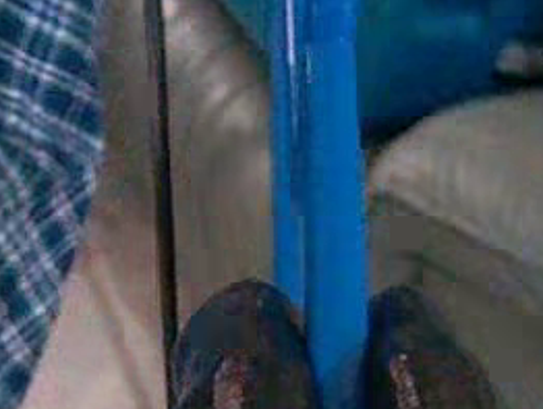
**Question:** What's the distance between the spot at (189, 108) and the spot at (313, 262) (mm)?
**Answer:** 716 millimeters.

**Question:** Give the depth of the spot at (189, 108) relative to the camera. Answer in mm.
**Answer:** 790 millimeters.

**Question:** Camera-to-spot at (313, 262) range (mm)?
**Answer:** 84 millimeters.

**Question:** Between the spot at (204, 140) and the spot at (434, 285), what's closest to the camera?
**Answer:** The spot at (434, 285).

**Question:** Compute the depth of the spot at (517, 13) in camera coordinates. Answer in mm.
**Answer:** 622 millimeters.

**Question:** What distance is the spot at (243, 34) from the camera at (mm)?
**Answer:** 783 millimeters.

